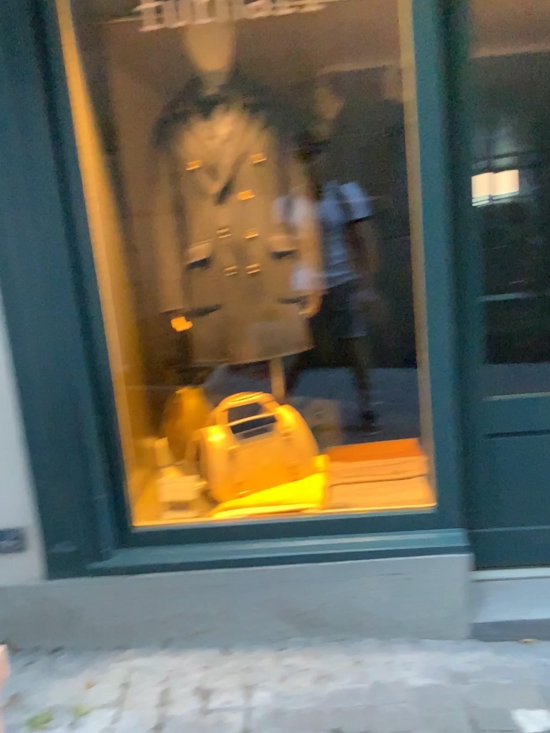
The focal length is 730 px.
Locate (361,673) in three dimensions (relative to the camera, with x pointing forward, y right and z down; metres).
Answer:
(2.02, 0.24, 0.85)

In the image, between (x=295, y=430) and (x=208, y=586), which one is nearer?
(x=208, y=586)

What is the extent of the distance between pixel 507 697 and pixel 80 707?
1119 millimetres

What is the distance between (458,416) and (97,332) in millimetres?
1161

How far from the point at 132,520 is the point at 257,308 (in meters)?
0.84

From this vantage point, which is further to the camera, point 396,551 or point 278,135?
point 278,135

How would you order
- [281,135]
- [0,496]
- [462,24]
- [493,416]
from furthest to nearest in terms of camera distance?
[281,135]
[493,416]
[0,496]
[462,24]

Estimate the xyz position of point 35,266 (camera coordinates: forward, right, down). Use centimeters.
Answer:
(211, -68, -28)

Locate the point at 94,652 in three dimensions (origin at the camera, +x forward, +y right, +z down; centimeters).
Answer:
(223, -55, 88)

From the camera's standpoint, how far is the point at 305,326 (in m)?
2.55

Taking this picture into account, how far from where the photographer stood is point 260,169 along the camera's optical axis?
256cm

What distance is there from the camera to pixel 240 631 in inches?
87.0

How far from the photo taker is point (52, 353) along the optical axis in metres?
2.17

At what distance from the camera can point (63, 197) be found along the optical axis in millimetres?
2082

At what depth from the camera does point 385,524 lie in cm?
225

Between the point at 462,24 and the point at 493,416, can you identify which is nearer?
the point at 462,24

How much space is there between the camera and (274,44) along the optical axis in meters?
3.30

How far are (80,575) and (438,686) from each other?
109cm

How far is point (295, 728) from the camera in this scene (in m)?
1.80

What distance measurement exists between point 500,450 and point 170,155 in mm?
1480

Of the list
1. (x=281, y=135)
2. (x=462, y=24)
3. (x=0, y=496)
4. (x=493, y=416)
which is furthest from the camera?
(x=281, y=135)

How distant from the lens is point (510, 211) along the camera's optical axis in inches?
84.8

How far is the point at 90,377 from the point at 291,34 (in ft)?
6.57
